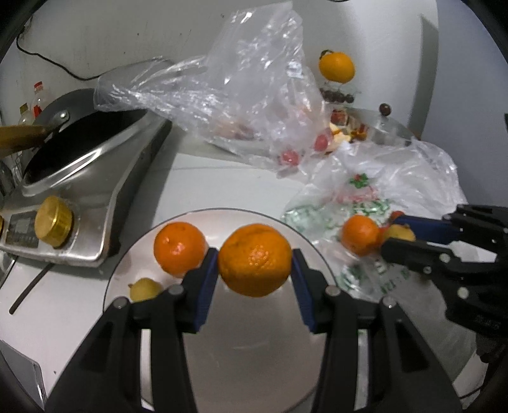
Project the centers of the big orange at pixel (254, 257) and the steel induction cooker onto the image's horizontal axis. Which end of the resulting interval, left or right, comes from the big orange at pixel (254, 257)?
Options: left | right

right

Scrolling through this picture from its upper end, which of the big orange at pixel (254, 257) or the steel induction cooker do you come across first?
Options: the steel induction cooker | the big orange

the steel induction cooker

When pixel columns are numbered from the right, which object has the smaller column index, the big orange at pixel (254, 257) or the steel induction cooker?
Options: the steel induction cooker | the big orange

the big orange

